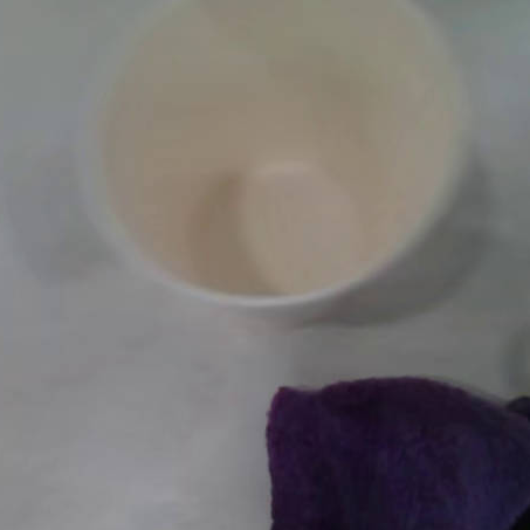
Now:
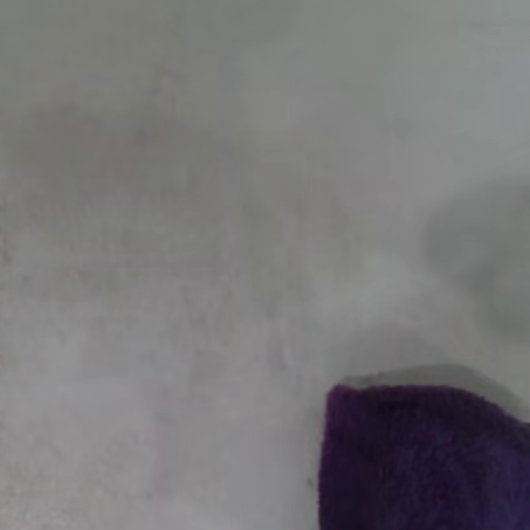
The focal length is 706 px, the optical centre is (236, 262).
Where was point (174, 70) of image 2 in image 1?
out of view
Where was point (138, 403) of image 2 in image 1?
out of view
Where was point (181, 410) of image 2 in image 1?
out of view
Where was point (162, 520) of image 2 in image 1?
out of view
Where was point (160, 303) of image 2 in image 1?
out of view
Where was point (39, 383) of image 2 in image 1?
out of view
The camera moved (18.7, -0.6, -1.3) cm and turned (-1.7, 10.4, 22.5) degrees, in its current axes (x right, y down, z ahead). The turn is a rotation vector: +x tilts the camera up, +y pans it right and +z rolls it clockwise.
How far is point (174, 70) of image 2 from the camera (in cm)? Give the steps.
Match in image 1: out of view, so can't triangulate
Depth by eye ≈ 22.9 cm
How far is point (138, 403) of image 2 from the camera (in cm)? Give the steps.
Match in image 1: out of view, so can't triangulate
Depth by eye ≈ 20.6 cm
